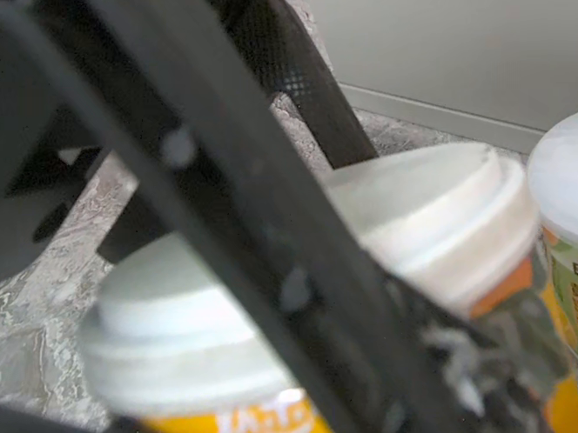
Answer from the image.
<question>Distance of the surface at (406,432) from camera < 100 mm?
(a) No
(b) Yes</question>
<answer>b</answer>
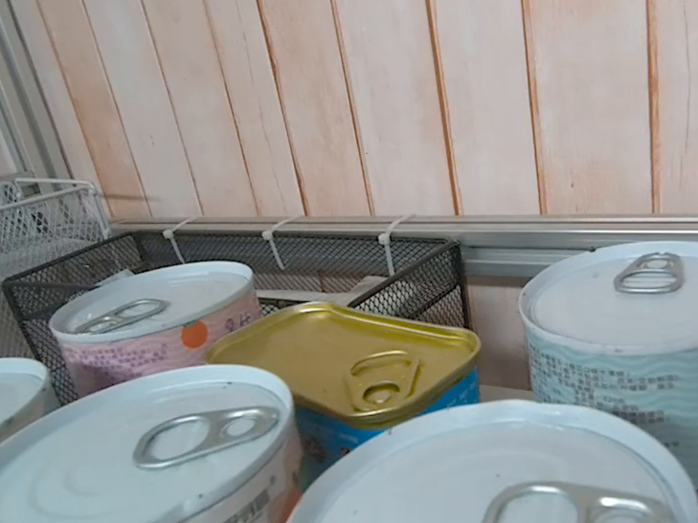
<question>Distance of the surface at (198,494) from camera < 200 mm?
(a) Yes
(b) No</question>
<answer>a</answer>
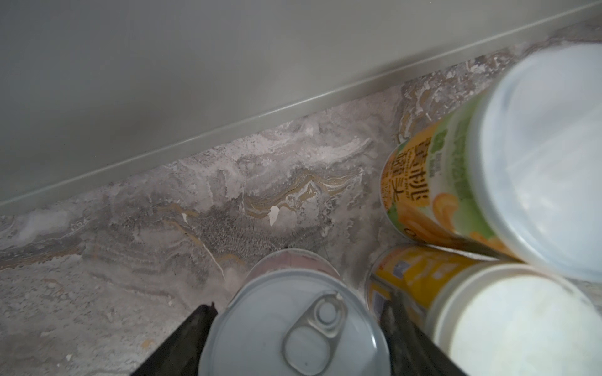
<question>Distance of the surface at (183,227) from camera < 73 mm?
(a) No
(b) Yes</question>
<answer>a</answer>
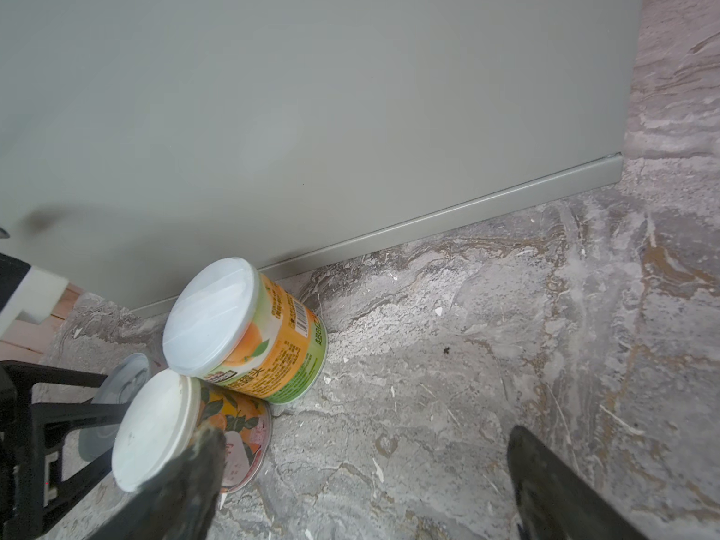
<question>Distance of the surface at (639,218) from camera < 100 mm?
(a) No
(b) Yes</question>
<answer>a</answer>
